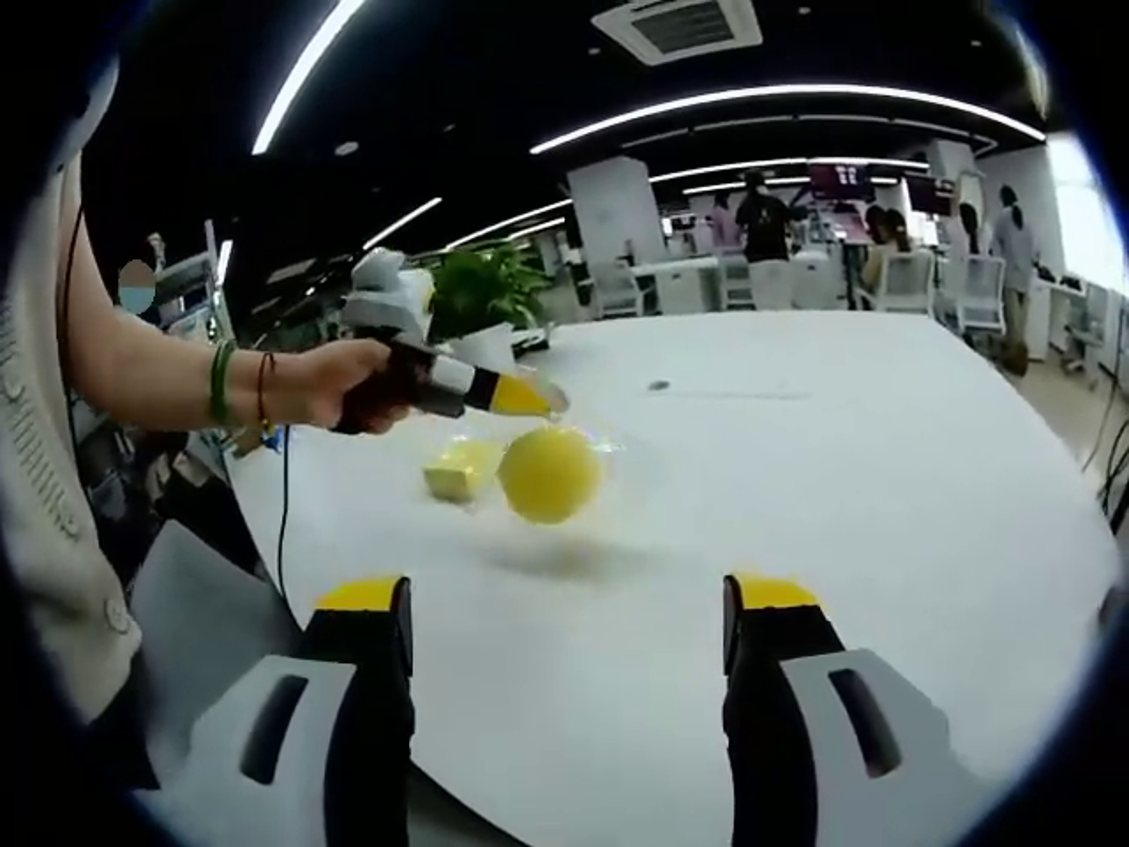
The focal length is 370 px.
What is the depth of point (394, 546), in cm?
37.8
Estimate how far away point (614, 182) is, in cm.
504.4
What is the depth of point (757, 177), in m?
2.146
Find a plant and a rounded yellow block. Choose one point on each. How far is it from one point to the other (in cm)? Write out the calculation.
Plant: at (484, 283), depth ≈ 78.6 cm
Rounded yellow block: at (551, 468), depth ≈ 28.9 cm
Difference in the image plane ≈ 38.3 cm
Depth difference = 78.6 − 28.9 = 49.7 cm
Distance = √(difference in the image plane² + depth difference²) = √(38.3² + 49.7²) = 62.7 cm
